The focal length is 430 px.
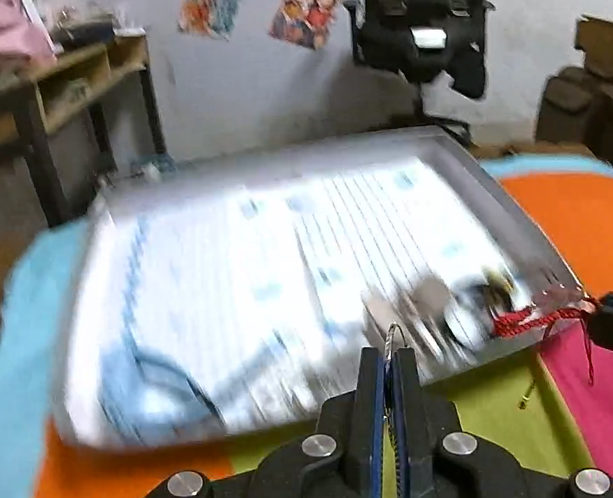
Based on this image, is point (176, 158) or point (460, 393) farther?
point (176, 158)

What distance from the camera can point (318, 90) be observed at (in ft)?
6.653

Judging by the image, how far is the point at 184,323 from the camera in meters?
0.297

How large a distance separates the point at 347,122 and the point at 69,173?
54.61 inches

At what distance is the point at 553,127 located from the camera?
1225 mm

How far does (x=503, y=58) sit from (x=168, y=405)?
2.387 m

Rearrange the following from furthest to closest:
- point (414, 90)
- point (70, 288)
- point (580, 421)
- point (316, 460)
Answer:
point (414, 90)
point (70, 288)
point (580, 421)
point (316, 460)

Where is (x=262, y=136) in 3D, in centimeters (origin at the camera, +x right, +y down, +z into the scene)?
(-23.5, -56.6, 212.7)

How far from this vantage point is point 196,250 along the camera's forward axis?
35.4 centimetres

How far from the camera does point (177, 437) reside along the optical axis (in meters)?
0.210

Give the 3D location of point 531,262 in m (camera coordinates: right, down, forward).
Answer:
(0.167, 0.011, 0.290)

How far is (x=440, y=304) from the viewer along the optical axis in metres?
0.236

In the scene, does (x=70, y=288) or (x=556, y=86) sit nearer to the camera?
(x=70, y=288)

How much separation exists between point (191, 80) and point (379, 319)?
1.973m

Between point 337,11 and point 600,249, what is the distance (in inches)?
73.64

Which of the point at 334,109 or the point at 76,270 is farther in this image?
the point at 334,109

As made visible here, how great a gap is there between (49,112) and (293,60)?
130.5 centimetres

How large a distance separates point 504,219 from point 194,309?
253 millimetres

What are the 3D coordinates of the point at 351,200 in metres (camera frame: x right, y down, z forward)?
(0.040, -0.043, 0.385)

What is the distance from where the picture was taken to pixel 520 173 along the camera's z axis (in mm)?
431

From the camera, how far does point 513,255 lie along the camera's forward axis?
12.22 inches

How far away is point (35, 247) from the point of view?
1.907ft

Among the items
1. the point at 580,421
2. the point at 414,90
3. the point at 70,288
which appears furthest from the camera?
the point at 414,90
